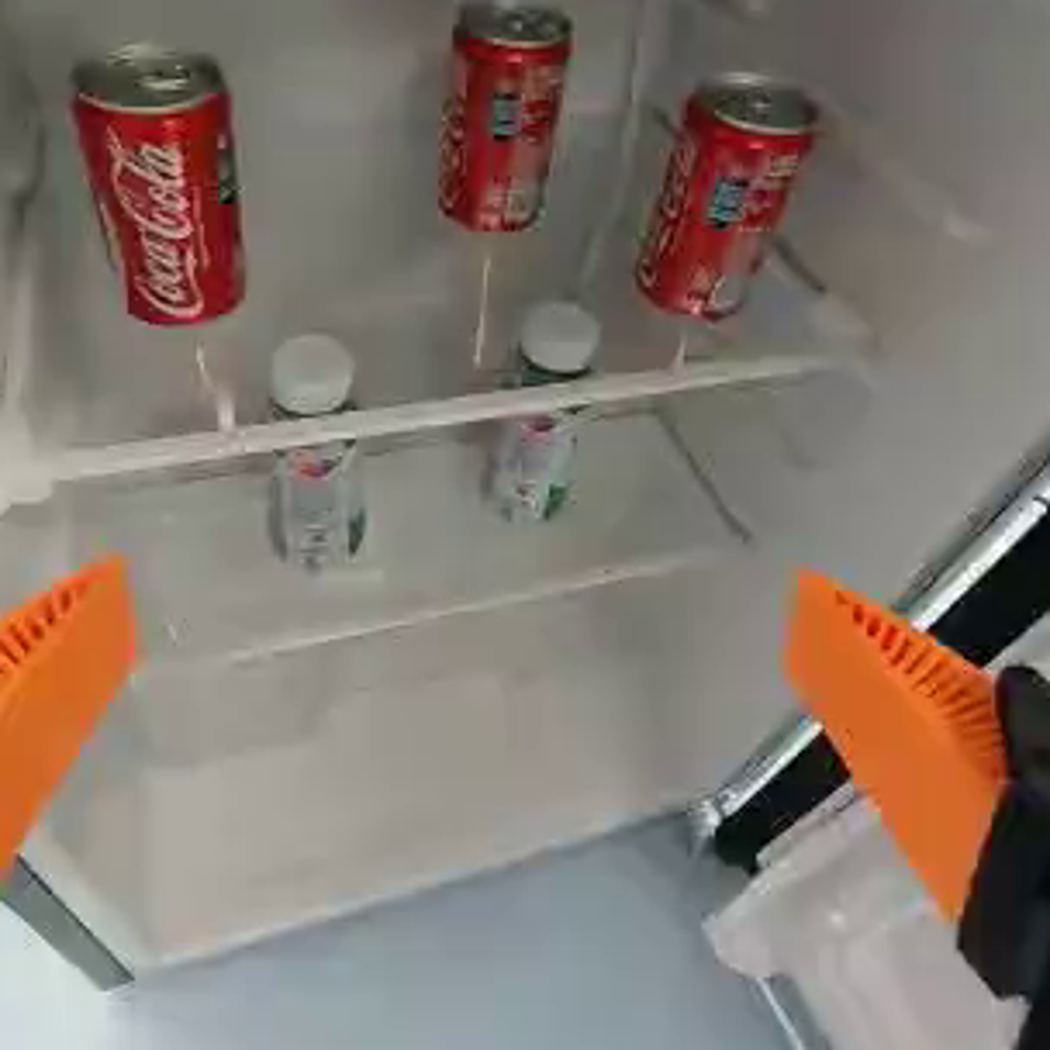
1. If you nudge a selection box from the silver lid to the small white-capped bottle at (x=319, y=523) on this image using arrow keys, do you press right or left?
right
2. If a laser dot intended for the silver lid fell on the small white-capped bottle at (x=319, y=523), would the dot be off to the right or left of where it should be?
right
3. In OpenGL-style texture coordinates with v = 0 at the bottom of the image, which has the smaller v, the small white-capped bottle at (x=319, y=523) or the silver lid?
the small white-capped bottle
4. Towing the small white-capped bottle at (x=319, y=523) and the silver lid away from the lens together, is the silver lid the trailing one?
yes
